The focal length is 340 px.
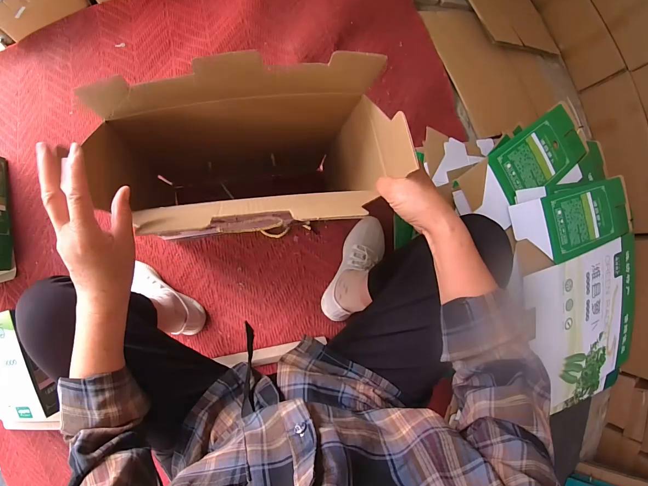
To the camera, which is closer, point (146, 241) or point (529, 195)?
point (529, 195)

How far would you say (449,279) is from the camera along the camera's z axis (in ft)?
1.16

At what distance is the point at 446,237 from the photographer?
347 millimetres

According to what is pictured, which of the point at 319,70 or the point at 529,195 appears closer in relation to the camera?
the point at 319,70

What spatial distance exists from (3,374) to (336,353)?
75.8 cm

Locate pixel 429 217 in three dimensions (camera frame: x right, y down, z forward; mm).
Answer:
(116, -28, 355)

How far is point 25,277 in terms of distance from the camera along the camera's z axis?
23.59 inches

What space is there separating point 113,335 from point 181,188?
0.51 meters

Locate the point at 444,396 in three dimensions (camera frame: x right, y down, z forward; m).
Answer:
(0.192, 0.222, 0.446)

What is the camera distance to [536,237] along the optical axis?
1.911 feet

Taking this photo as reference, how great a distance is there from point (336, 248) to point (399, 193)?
413mm

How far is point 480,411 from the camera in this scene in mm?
265

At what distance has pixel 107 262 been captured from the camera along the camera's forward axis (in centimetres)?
23.8

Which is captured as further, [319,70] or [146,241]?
[146,241]

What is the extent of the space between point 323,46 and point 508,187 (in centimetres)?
54.9

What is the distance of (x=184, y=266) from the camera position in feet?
2.31

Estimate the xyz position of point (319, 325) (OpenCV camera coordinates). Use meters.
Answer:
(-0.007, 0.187, 0.755)

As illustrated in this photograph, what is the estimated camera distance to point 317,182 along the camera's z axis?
2.585ft

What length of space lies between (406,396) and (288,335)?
1.235ft

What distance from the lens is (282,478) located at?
0.711 feet

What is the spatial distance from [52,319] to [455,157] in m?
0.83
